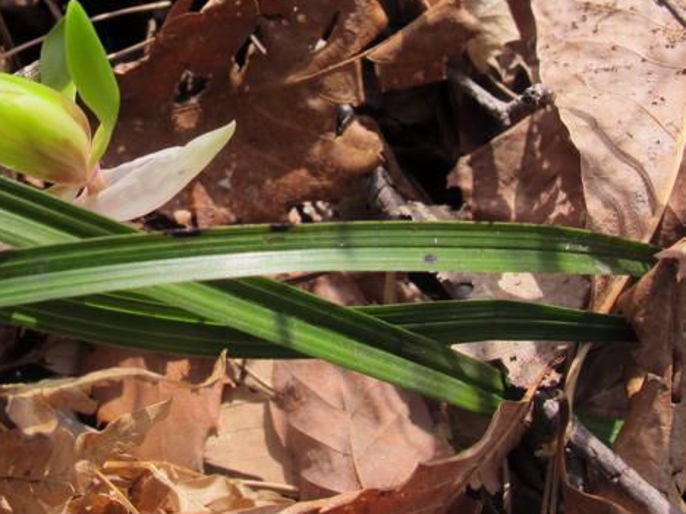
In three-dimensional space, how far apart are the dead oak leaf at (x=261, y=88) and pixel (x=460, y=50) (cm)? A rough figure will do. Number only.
4

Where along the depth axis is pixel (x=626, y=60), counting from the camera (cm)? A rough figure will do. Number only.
30

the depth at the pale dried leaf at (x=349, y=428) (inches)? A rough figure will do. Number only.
11

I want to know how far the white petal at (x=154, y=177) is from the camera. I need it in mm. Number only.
256

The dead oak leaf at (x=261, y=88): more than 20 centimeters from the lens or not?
yes

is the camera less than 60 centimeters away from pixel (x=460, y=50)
yes

